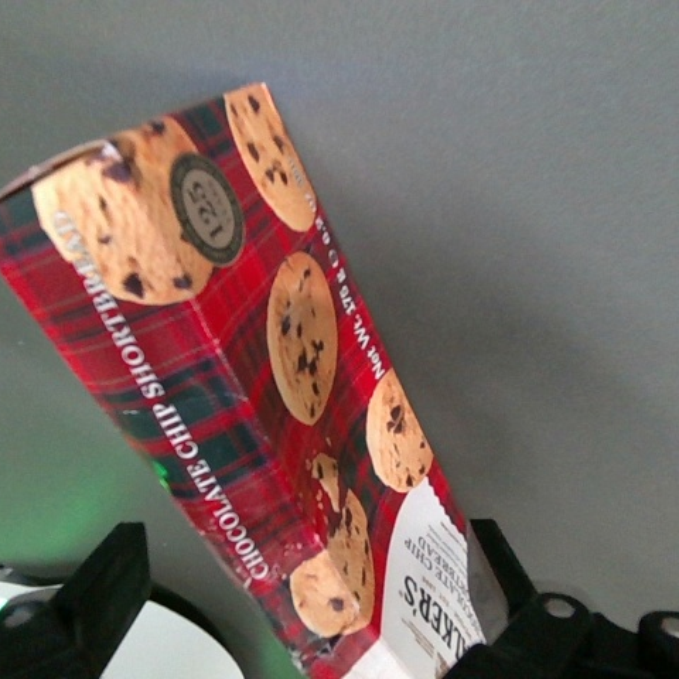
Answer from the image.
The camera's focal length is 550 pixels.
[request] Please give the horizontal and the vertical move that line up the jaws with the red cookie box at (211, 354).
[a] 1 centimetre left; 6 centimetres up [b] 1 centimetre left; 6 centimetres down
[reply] [a] 1 centimetre left; 6 centimetres up
